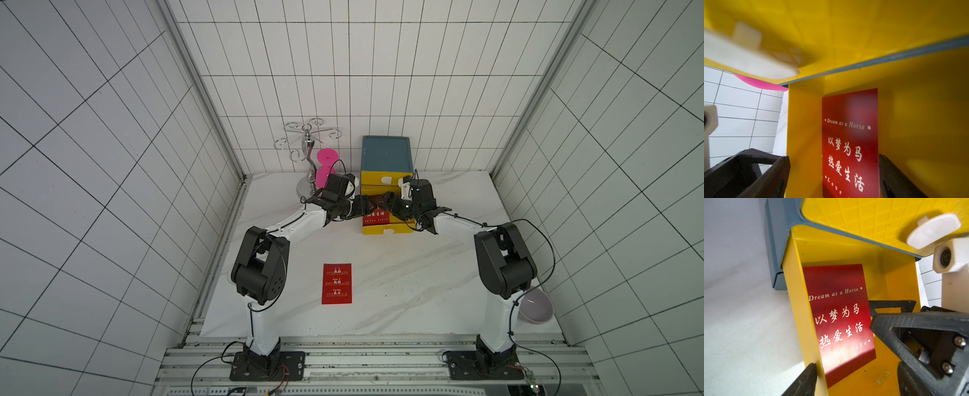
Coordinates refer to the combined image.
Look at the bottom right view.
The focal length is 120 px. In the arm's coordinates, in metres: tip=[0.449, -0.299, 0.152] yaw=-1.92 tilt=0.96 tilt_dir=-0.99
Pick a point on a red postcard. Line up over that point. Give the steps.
Red postcard: at (838, 313)
Where the gripper would land: (823, 356)
Error right in the image ≈ 0.012 m
Error up in the image ≈ 0.047 m
Image right, in the arm's axes = (cos(yaw), sin(yaw)) = (cos(-1.92), sin(-1.92)) = (-0.342, -0.940)
Image up, in the arm's axes = (-sin(yaw), cos(yaw)) = (0.940, -0.342)
Move = error right · image right + error up · image up = 0.012 · (-0.342, -0.940) + 0.047 · (0.940, -0.342) = (0.040, -0.027) m
New position = tip + move = (0.449, -0.299) + (0.040, -0.027) = (0.489, -0.326) m
Length of the move = √(0.040² + (-0.027)²) = 0.048 m
Lined up before moving (within 0.02 m)? 0.048 ≥ 0.02, so no
